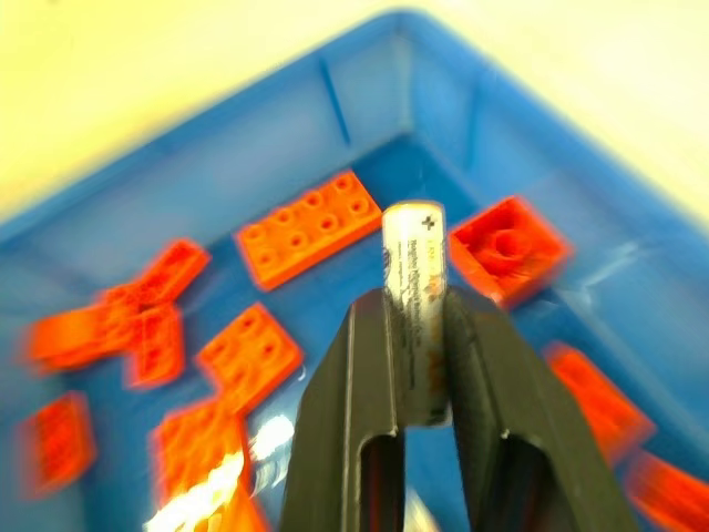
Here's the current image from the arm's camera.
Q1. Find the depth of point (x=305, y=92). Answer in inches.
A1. approximately 7.5in

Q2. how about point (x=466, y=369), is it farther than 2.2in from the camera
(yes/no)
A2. yes

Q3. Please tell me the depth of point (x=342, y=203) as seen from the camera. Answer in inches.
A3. approximately 7.9in

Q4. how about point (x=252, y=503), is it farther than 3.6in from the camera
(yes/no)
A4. yes

